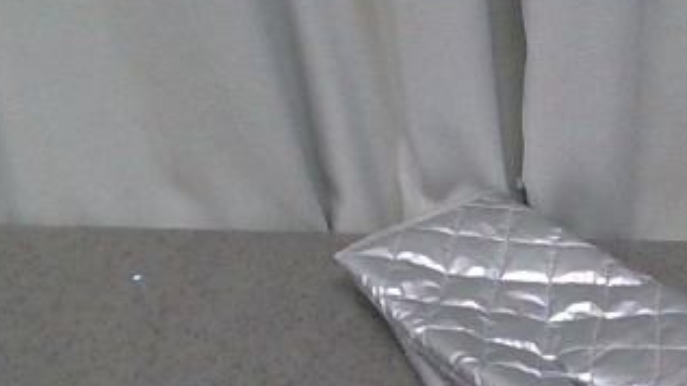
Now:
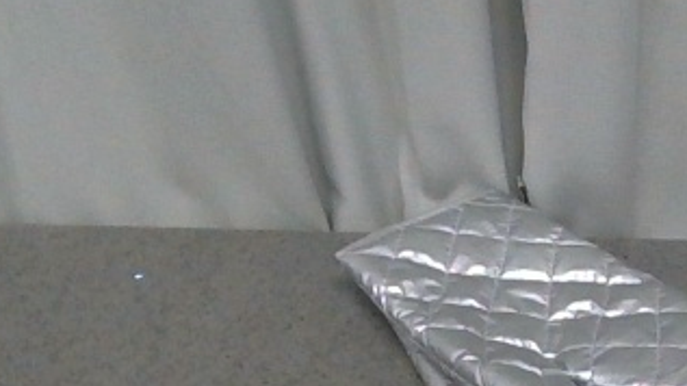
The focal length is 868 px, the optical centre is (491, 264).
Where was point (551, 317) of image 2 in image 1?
[550, 319]
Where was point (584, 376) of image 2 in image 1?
[583, 378]
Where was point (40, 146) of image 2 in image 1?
[38, 146]
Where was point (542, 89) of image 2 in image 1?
[542, 91]
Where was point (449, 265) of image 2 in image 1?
[448, 266]
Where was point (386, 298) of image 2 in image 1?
[385, 299]
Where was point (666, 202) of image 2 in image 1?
[665, 204]
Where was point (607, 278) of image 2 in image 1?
[607, 279]
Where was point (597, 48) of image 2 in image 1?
[596, 49]
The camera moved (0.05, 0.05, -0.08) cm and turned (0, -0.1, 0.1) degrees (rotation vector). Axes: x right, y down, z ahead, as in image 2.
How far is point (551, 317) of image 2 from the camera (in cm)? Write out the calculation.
Same point in image 1: (550, 319)
Lens distortion: small
With the camera's turn undone = (550, 319) rotated by (0, 0.1, -0.1) degrees = (552, 319)
Disparity in y = 319 - 317 = 2 px, too small to triangulate
Estimated depth: about 54.8 cm
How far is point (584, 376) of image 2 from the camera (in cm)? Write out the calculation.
Same point in image 1: (583, 378)
Lens distortion: small
With the camera's turn undone = (583, 378) rotated by (0, 0.1, -0.1) degrees = (585, 378)
Disparity in y = 378 - 376 = 2 px, too small to triangulate
Estimated depth: about 49.3 cm
